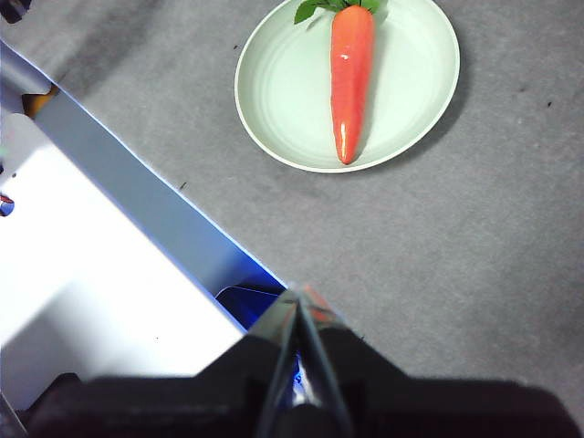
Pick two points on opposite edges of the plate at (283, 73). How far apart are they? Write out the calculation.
Actual size ≈ 19.5 cm
Edges: (234, 86), (454, 86)
Apparent size = 454 − 234 = 220 px
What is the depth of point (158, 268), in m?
0.373
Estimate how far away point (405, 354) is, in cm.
30.9
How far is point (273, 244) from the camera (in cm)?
35.8
